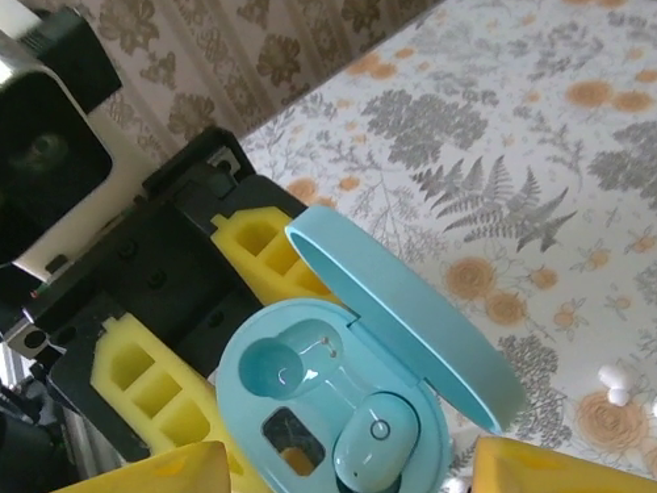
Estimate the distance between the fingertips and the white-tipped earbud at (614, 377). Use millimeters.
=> Roughly 298 millimeters.
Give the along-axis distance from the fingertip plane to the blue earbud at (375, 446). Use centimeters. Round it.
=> The blue earbud at (375, 446): 1 centimeter.
